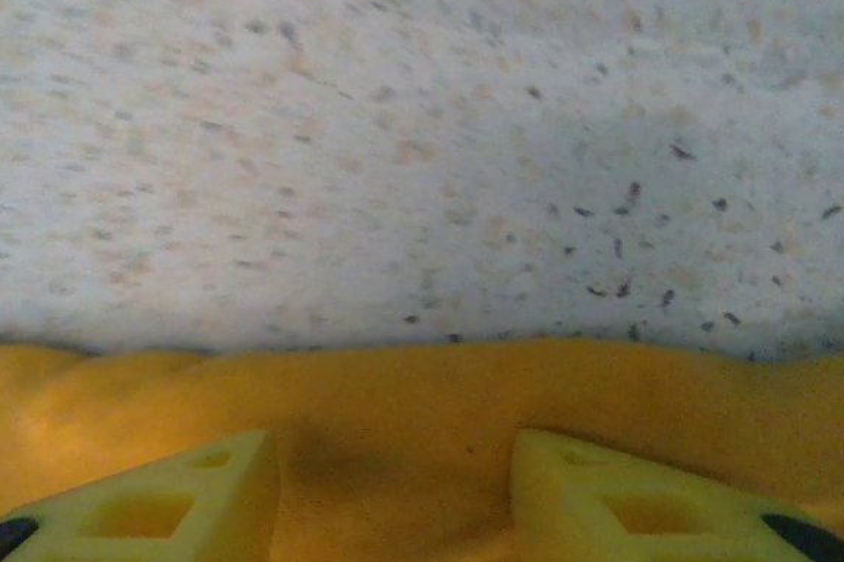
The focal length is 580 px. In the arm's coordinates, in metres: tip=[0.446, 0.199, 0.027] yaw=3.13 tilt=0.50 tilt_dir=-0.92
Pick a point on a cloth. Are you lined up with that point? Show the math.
Cloth: at (397, 433)
Spot straight below the gripper: (403, 445)
Gap right in the image ≈ -0.001 m
Gap up in the image ≈ 0.002 m
Image right, in the arm's axes = (cos(yaw), sin(yaw)) = (cos(3.13), sin(3.13)) = (-1.000, 0.012)
Image up, in the arm's axes = (-sin(yaw), cos(yaw)) = (-0.012, -1.000)
Move = gap right × image right + gap up × image up = -0.001 × (-1.000, 0.012) + 0.002 × (-0.012, -1.000) = (0.001, -0.002) m
Goal = tip + move = (0.446, 0.199) + (0.001, -0.002) = (0.447, 0.197) m
Length of the move = √(0.001² + (-0.002)²) = 0.002 m
Lined up (within 0.02 m)? 0.002 < 0.02, so yes
